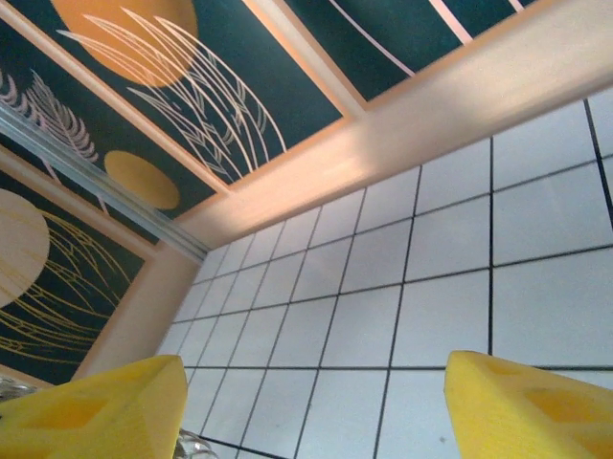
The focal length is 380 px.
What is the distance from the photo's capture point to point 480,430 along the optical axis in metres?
0.075

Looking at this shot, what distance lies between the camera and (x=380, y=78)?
49.2 cm

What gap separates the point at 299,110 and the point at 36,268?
0.617 m

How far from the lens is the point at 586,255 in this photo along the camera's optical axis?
12.18 inches

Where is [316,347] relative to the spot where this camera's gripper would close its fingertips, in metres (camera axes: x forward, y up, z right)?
(0.378, -0.108, 0.011)

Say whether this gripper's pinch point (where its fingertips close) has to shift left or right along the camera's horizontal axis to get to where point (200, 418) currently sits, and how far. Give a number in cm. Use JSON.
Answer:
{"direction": "left", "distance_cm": 15.8}

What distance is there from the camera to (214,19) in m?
0.492

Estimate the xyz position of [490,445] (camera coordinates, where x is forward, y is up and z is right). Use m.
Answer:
(0.071, -0.040, 0.035)

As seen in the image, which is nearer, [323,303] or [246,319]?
[323,303]

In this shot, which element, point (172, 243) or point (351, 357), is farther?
point (172, 243)

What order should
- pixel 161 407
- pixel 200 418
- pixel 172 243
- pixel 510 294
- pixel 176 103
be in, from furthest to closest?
pixel 172 243 → pixel 176 103 → pixel 200 418 → pixel 510 294 → pixel 161 407

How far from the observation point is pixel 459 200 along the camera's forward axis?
0.451 m

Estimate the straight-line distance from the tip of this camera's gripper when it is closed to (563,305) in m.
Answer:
0.291

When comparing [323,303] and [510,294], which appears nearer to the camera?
[510,294]

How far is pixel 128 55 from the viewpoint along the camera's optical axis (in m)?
0.576

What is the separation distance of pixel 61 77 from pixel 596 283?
80.8 centimetres

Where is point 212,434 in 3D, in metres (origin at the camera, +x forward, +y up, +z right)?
(0.512, -0.275, -0.128)

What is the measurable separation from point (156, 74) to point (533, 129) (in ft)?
1.762

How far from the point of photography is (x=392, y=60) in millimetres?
468

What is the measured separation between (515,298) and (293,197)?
1.538ft

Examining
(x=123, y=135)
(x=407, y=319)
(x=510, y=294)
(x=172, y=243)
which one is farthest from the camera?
(x=172, y=243)

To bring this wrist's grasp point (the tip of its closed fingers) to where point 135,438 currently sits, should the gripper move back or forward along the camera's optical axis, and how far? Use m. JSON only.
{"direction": "back", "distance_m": 0.023}

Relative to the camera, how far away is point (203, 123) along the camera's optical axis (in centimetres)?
64.7

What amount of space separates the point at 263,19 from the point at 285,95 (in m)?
0.107

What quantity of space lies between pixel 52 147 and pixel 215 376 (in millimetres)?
611

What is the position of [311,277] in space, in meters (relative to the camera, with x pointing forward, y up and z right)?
(0.568, -0.066, 0.008)

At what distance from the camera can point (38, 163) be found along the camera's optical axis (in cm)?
79.7
